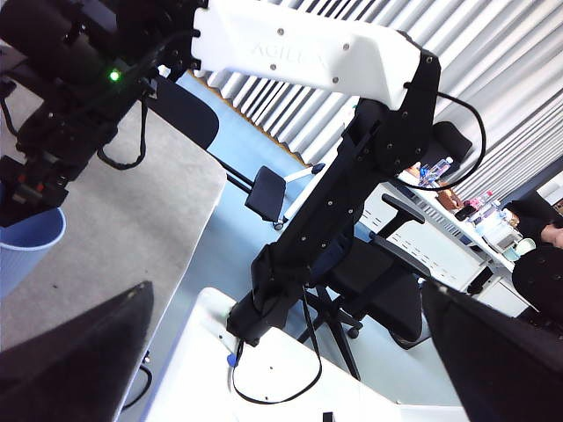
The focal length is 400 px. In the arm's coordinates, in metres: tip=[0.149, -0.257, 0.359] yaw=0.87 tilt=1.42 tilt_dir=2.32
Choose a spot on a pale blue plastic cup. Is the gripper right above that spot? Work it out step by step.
Pale blue plastic cup: pixel (28, 239)
Spot straight below the gripper: below the image
Gap right in the image ≈ -0.126 m
Gap up in the image ≈ 0.234 m
Image right, in the arm's axes = (cos(yaw), sin(yaw)) = (cos(0.87), sin(0.87)) = (0.645, 0.764)
Image up, in the arm's axes = (-sin(yaw), cos(yaw)) = (-0.764, 0.645)
Move = gap right × image right + gap up × image up = -0.126 × (0.645, 0.764) + 0.234 × (-0.764, 0.645) = (-0.260, 0.055) m
New position = tip + move = (0.149, -0.257) + (-0.260, 0.055) = (-0.111, -0.202) m
Distance to move = √((-0.260)² + 0.055²) = 0.266 m
Lined up (within 0.02 m)? 0.266 ≥ 0.02, so no
